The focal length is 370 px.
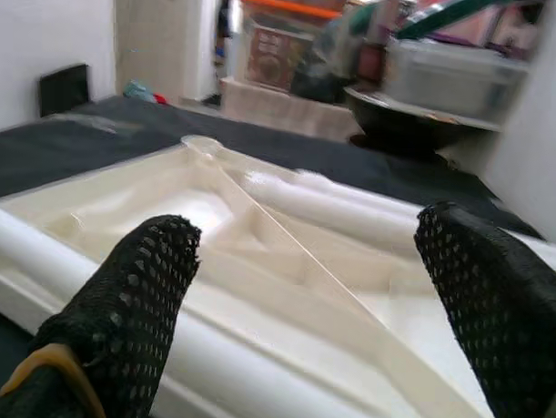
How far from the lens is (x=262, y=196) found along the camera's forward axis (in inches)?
14.73

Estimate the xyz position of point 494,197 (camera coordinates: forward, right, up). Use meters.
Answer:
(0.612, 0.367, 0.021)

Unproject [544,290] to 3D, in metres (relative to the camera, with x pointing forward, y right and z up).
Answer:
(0.060, 0.045, -0.014)

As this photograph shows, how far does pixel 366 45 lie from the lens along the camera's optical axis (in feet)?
3.341

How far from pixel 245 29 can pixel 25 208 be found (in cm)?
93.5

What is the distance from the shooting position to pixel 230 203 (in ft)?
1.232

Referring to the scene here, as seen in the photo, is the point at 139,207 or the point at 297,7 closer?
the point at 139,207

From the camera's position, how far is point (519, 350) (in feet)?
0.204

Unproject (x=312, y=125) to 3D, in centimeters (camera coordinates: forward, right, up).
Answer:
(109.1, 10.5, 25.4)

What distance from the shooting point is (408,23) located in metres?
0.782

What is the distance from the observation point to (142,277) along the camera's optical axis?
0.233 feet

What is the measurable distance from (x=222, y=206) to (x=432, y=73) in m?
0.604

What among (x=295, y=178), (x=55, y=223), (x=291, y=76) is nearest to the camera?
(x=55, y=223)

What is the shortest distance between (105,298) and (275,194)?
1.033 feet

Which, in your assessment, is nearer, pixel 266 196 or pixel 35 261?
pixel 35 261

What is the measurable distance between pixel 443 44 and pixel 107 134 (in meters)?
0.667

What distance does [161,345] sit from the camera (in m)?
0.074

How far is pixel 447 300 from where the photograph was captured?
0.280 ft

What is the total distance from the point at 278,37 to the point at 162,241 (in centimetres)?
107.1

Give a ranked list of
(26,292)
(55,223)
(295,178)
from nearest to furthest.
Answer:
(26,292) < (55,223) < (295,178)

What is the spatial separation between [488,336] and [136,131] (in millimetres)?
584

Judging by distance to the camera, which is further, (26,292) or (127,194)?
(127,194)

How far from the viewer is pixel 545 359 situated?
58 mm
